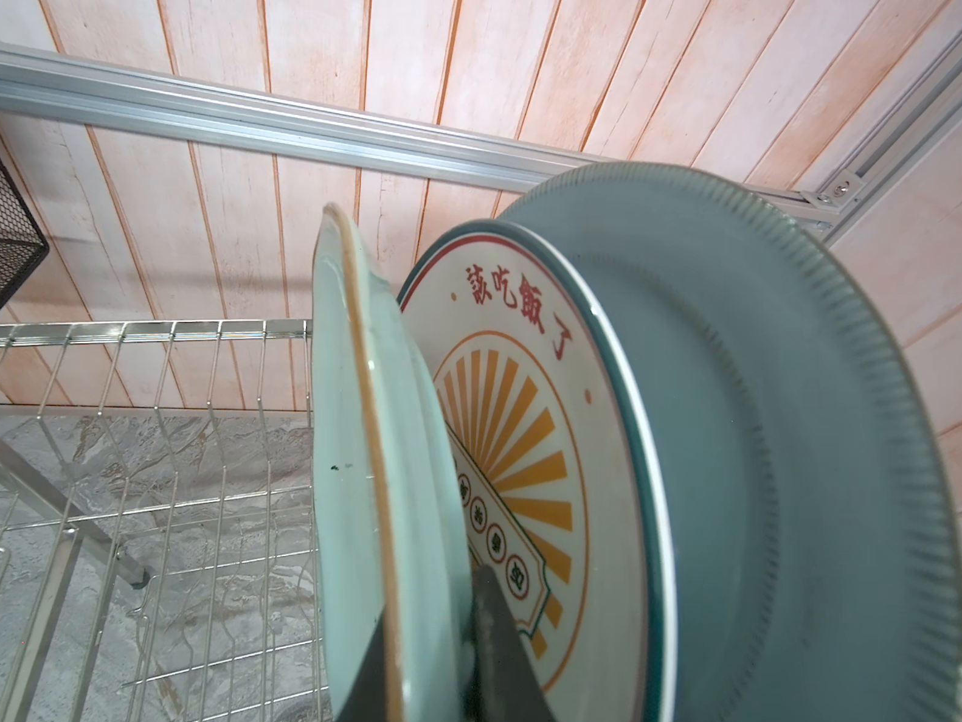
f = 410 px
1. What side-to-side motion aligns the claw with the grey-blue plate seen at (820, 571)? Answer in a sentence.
The horizontal offset in the image from the tool tip to the grey-blue plate seen at (820, 571) is 80 millimeters to the right.
